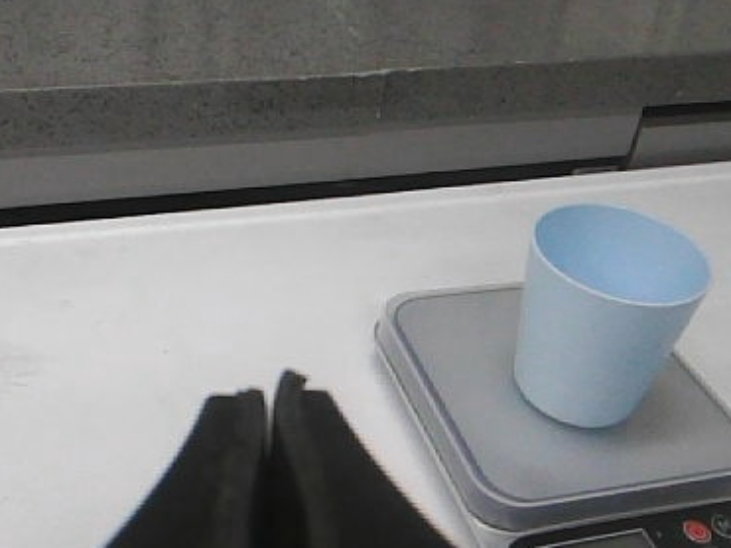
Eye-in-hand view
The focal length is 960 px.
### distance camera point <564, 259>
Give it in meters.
0.465 meters

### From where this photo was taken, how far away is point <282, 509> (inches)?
4.0 inches

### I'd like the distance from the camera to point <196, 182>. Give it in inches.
24.7 inches

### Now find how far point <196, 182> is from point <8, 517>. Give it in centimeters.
27.2 centimeters

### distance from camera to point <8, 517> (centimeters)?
41.6 centimeters

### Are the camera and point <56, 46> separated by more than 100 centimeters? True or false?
false

